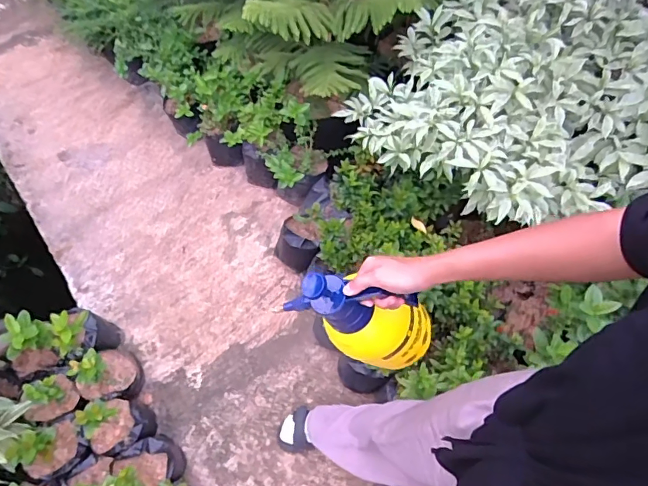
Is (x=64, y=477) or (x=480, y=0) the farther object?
(x=480, y=0)

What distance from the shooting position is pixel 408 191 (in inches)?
52.29

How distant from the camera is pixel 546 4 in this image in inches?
43.30

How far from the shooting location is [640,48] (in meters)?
1.006

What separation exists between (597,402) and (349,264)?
993mm

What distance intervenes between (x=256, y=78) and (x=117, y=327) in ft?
2.800

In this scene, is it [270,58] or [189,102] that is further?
[189,102]

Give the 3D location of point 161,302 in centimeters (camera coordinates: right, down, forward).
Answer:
(-48.1, 17.5, 133.2)

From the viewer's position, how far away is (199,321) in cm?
131.1

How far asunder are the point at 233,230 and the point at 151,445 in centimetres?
66.5

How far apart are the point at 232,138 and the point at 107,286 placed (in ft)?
1.944

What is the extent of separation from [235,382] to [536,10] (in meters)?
1.192

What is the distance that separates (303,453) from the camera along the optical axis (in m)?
1.168

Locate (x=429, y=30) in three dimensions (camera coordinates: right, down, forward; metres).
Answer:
(0.263, -0.533, 1.170)

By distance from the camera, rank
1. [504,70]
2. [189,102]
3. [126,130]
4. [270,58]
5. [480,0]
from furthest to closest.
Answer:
1. [126,130]
2. [189,102]
3. [270,58]
4. [480,0]
5. [504,70]

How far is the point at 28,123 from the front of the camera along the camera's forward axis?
6.118 ft

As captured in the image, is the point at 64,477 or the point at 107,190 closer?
the point at 64,477

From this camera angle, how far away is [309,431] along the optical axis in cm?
111.9

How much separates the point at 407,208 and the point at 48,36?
2.115m

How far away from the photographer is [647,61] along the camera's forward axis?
1007 millimetres

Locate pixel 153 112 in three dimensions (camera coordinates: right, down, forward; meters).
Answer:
(-0.696, -0.529, 1.832)

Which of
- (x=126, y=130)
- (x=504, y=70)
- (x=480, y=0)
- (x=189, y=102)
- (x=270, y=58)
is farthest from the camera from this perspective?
(x=126, y=130)

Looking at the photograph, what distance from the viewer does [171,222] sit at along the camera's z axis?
5.000 feet
